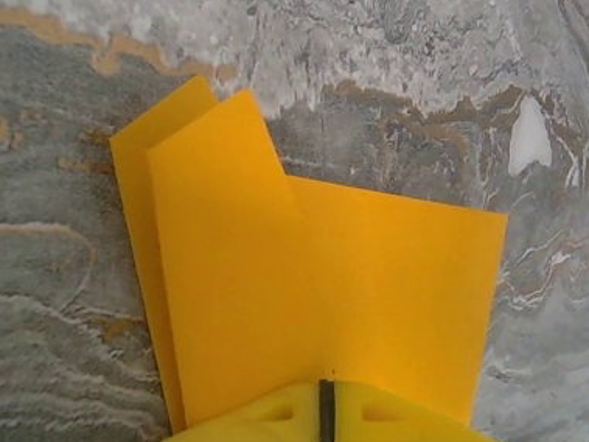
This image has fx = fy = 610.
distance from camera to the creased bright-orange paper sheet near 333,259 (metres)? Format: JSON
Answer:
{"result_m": 0.090}
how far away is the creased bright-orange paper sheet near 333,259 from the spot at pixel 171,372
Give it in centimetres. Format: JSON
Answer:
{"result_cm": 2.8}
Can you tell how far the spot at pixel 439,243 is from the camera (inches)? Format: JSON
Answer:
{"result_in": 4.4}
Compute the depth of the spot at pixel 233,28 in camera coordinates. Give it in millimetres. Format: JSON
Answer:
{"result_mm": 79}
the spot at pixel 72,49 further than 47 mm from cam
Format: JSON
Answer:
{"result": true}
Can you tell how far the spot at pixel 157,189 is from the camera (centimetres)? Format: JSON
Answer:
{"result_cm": 7.1}
